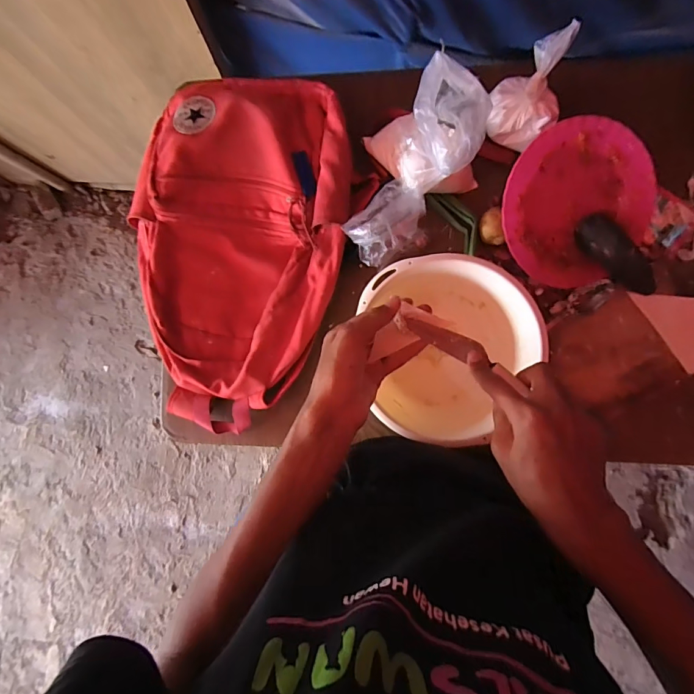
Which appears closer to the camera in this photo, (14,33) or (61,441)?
(14,33)

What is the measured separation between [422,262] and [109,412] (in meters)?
1.355

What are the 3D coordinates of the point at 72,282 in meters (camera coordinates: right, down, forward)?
(-1.026, -0.242, 1.500)

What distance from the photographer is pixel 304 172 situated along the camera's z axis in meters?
0.617

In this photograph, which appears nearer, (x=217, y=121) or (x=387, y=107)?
(x=217, y=121)

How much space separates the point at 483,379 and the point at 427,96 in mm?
376

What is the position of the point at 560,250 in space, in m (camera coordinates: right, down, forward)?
(0.315, -0.142, 0.628)

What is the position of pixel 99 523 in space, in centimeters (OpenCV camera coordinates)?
(-89.4, 63.5, 142.9)

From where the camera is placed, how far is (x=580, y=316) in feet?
2.044

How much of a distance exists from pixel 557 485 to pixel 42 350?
5.652ft

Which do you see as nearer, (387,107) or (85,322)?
(387,107)

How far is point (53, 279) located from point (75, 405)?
48.3 centimetres

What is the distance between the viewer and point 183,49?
0.868m

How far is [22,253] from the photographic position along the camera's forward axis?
4.919ft

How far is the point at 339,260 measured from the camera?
603 millimetres

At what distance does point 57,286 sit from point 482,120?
1589 millimetres

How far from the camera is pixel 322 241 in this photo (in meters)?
0.604

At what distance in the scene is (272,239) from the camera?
2.131 feet

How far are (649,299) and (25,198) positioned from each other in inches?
77.96

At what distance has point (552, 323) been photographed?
2.049 feet

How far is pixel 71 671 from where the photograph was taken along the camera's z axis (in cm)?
21.4

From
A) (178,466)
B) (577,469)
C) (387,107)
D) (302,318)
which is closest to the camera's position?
(577,469)

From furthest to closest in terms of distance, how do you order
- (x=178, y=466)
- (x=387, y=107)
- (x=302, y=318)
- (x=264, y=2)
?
(x=178, y=466)
(x=264, y=2)
(x=387, y=107)
(x=302, y=318)
